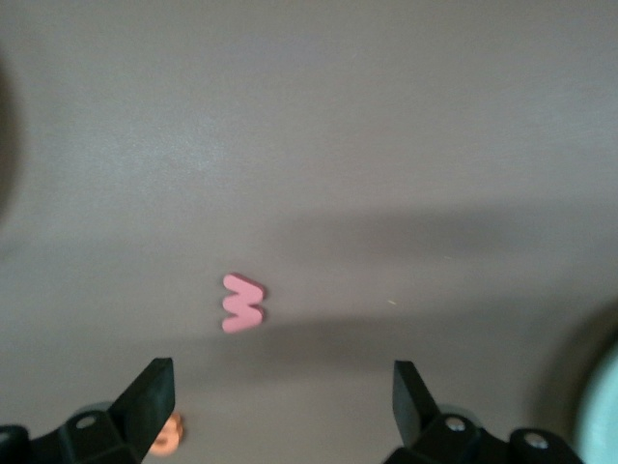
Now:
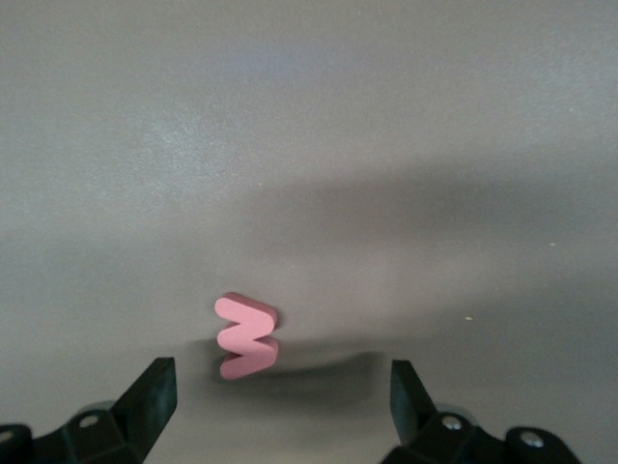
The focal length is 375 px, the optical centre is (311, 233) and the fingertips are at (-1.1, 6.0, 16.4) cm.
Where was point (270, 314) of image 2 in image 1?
[262, 289]
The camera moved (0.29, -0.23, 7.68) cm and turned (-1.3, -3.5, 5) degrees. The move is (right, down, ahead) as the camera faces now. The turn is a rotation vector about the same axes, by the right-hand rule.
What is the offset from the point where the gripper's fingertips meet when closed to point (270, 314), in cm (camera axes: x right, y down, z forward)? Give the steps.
Same point in image 1: (262, 289)
Lens distortion: small
With the camera's turn undone = (262, 289) rotated by (1.3, 3.5, -5) degrees = (290, 283)
Parallax in y = 283 - 314 = -31 px
Pixels from centre = 283 - 233 = 50 px
Depth = (focal length * move down - pixels from centre * move ahead) / parallax = (375 * (-0.23) - 50 * 7.68) / (-31) = (-86.25 - 384) / (-31) = -470.25 / (-31) = 15.2 cm
Right of the camera = (x - centre x) * depth / focal length = (270 - 311) * 15.2 / 375 = -1.7 cm
Down from the camera = (y - centre y) * depth / focal length = (314 - 233) * 15.2 / 375 = 3.3 cm
From the fingertips = (right, down, depth) - fingertips = (-1.7, 3.3, 15.2) - (-1.1, 6.0, 16.4) = (-0.6, -2.7, -1.2) cm
Between the fingers? no
